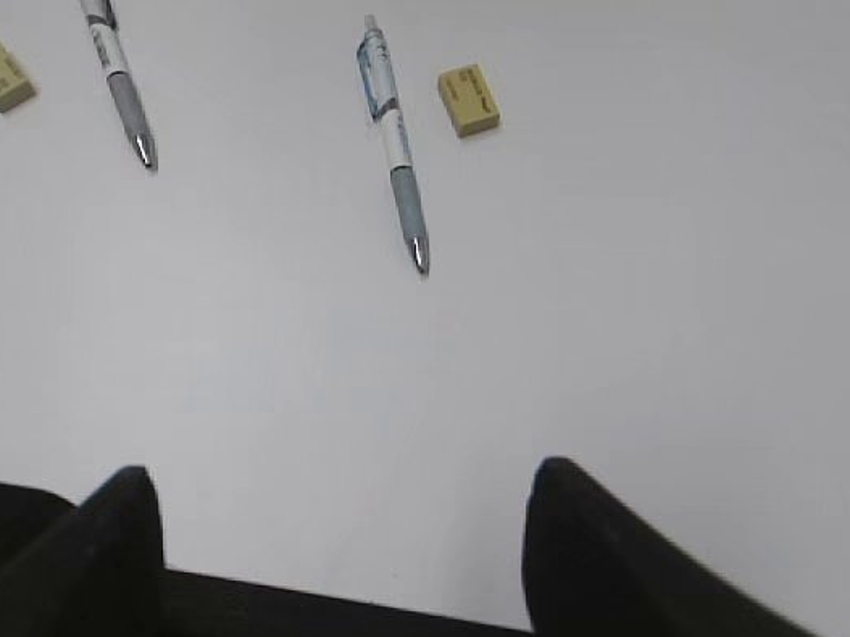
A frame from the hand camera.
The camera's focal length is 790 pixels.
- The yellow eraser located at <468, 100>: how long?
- 3 cm
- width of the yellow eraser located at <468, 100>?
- 2 cm
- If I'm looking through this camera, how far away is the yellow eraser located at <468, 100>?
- 39 cm
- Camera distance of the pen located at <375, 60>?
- 40 cm
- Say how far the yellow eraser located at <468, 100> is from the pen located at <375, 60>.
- 5 cm
